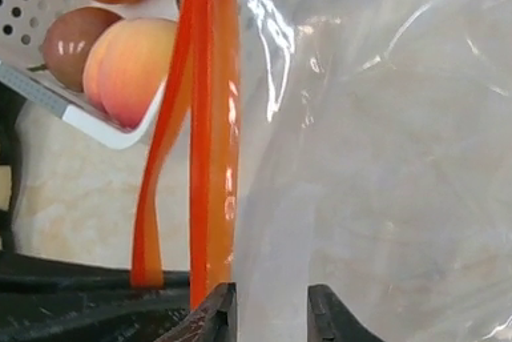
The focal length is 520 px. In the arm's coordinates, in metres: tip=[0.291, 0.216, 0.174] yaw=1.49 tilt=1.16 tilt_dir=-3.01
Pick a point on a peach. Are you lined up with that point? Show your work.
Peach: pixel (133, 61)
Where the gripper would land if lowered straight down: (401, 321)
Gap right in the image ≈ -0.127 m
Gap up in the image ≈ 0.144 m
Image right, in the arm's axes = (cos(yaw), sin(yaw)) = (cos(1.49), sin(1.49)) = (0.081, 0.997)
Image up, in the arm's axes = (-sin(yaw), cos(yaw)) = (-0.997, 0.081)
Move = gap right × image right + gap up × image up = -0.127 × (0.081, 0.997) + 0.144 × (-0.997, 0.081) = (-0.154, -0.115) m
Target = tip + move = (0.291, 0.216) + (-0.154, -0.115) = (0.137, 0.101) m
Distance to move = √((-0.154)² + (-0.115)²) = 0.192 m
Lined up (within 0.02 m)? 0.192 ≥ 0.02, so no
